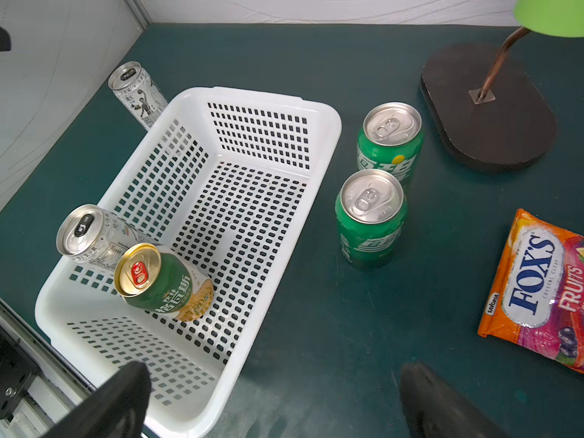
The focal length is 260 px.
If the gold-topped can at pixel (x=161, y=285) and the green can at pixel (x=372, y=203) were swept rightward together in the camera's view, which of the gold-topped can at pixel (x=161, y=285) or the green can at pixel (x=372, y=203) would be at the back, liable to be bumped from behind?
The gold-topped can
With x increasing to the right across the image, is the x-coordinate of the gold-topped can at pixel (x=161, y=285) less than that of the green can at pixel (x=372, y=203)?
Yes
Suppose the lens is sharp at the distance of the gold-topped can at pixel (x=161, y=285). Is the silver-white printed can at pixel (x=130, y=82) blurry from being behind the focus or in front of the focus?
Behind the focus
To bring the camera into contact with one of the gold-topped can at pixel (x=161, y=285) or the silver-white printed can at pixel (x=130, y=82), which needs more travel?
The silver-white printed can
